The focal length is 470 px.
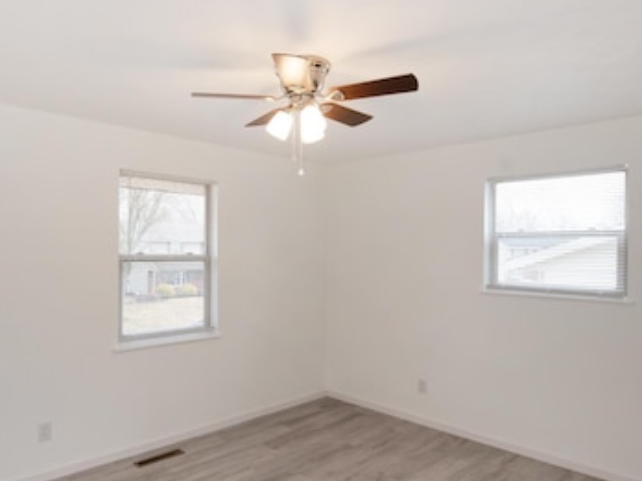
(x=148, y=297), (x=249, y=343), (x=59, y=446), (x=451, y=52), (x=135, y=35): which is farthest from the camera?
(x=249, y=343)

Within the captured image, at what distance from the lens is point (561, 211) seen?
3.81 metres

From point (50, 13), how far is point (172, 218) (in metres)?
2.19

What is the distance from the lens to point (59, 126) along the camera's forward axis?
2898 millimetres

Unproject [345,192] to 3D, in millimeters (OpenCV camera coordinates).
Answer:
(198, -477, 4832)

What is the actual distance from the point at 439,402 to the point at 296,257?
5.91 feet

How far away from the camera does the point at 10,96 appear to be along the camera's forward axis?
99.1 inches

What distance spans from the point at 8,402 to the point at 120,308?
3.10 ft

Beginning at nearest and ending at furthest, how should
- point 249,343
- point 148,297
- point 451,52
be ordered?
1. point 451,52
2. point 148,297
3. point 249,343

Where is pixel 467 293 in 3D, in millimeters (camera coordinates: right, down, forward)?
(1143, 440, 4119)

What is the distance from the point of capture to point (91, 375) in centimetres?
307

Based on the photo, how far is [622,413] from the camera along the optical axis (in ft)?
11.4

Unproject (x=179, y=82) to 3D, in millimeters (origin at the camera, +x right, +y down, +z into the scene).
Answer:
(-758, -837, 2408)

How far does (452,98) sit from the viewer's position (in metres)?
2.90

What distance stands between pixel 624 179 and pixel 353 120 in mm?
2155

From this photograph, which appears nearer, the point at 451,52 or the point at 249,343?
the point at 451,52

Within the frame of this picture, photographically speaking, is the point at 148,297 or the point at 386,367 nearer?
the point at 148,297

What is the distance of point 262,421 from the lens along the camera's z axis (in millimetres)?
4185

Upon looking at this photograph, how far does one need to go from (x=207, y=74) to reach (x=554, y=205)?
9.13 ft

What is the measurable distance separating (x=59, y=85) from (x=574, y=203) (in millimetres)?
3523

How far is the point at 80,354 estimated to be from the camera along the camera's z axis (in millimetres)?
3002

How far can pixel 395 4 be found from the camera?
1.78 metres
